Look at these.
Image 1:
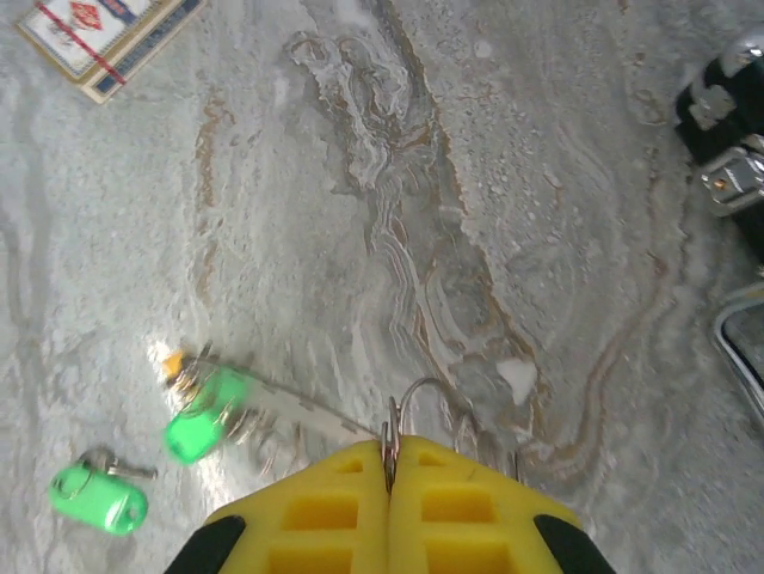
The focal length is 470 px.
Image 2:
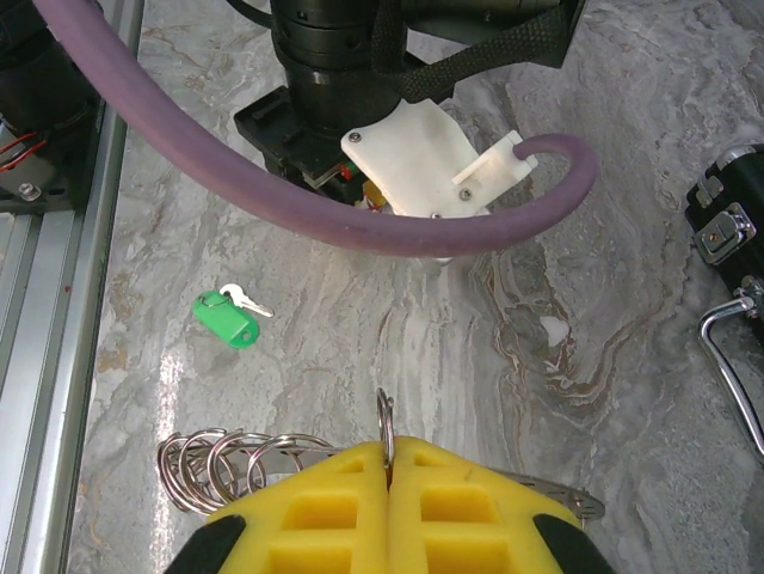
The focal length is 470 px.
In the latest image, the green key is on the left.
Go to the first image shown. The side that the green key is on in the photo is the left.
